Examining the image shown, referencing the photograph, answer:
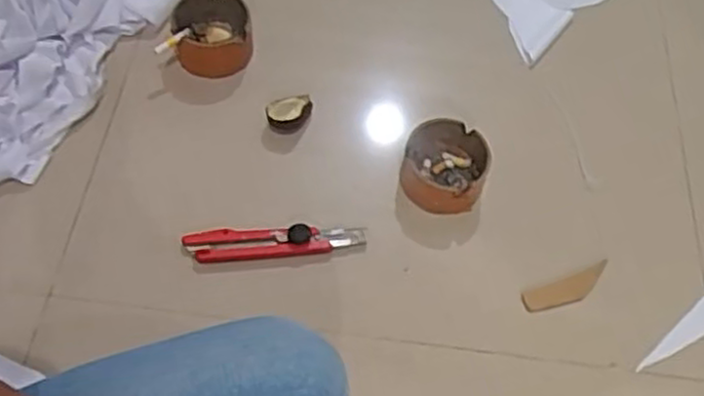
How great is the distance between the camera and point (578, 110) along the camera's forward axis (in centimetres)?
81.0

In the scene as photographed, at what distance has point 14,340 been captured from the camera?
2.076ft

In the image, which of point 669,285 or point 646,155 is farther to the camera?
point 646,155

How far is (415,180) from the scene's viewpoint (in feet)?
2.325

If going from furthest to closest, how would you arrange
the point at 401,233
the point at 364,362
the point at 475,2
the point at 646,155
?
the point at 475,2 > the point at 646,155 > the point at 401,233 > the point at 364,362

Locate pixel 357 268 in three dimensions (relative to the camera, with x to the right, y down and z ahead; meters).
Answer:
(0.005, 0.066, 0.689)

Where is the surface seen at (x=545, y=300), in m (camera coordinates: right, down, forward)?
(0.180, 0.096, 0.686)

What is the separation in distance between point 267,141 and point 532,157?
0.273 m

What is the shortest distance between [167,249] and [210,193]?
7.2 centimetres

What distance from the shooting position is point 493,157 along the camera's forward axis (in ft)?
2.403

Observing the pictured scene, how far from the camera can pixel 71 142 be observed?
29.53 inches

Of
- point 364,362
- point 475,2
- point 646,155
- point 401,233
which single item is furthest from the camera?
point 475,2

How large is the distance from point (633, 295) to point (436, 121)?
0.250m

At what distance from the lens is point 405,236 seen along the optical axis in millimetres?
710

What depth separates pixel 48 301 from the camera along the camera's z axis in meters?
0.655

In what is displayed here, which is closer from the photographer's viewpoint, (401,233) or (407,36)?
(401,233)

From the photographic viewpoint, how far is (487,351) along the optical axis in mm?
659

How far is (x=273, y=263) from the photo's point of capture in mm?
685

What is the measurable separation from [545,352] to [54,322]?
0.435 meters

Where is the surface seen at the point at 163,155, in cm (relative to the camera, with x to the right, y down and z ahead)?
(-19.4, -4.4, 75.7)

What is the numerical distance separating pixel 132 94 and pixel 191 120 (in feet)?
0.227

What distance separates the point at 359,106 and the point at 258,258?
193mm

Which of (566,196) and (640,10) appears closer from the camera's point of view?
(566,196)
